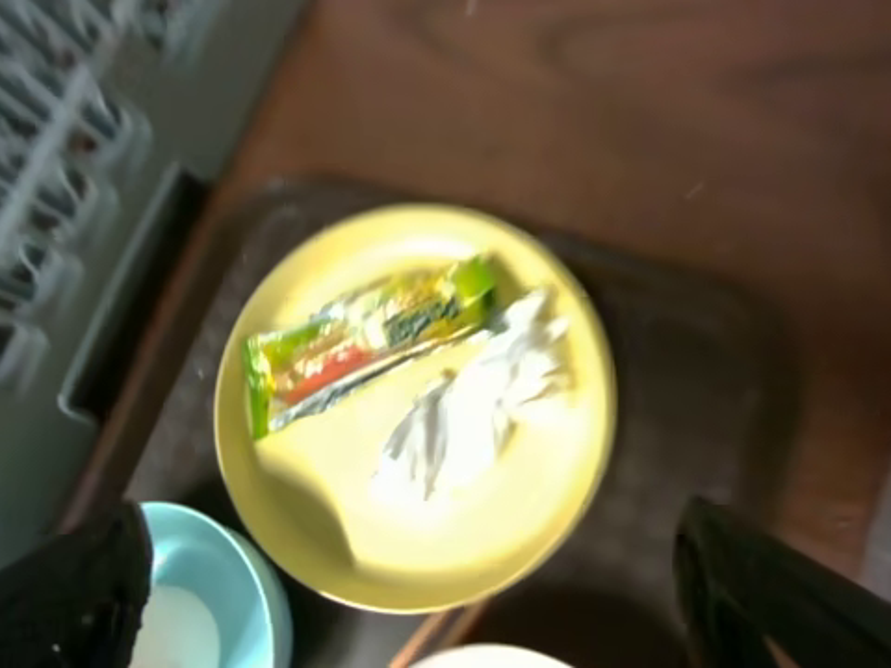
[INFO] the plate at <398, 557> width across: 18.9 cm
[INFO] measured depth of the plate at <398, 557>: 27.5 cm
